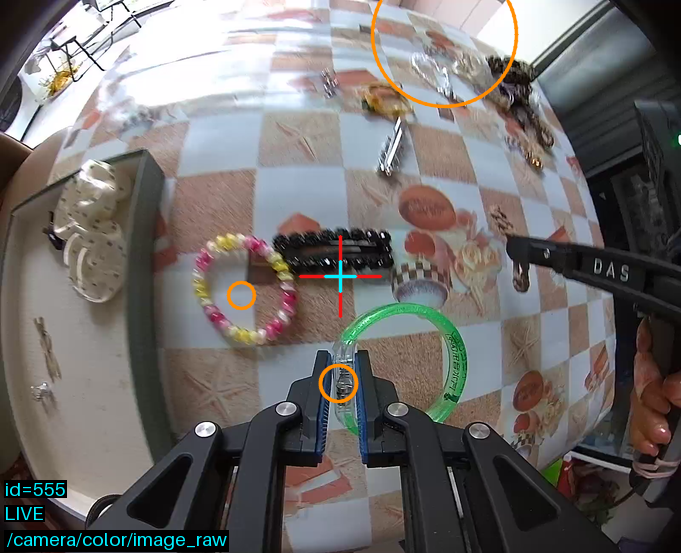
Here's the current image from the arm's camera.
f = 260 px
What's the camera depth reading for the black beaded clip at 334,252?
0.171 m.

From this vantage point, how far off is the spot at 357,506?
0.155 m.

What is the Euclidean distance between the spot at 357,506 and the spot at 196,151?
0.309 m.

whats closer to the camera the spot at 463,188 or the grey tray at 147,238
The grey tray at 147,238.

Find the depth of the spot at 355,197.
0.186 m.

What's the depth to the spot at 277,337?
0.163 m.

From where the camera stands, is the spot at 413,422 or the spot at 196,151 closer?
The spot at 413,422.

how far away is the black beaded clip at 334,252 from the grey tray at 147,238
0.131 m.

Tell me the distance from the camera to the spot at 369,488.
0.160 m.

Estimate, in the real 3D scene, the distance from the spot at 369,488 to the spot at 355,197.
0.223 m.

